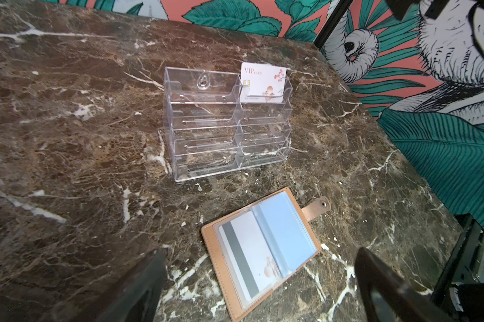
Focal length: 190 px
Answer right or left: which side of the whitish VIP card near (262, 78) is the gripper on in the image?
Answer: Left.
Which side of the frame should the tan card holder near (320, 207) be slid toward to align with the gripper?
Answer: Left.
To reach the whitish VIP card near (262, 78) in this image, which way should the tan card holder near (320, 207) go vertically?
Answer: Up.
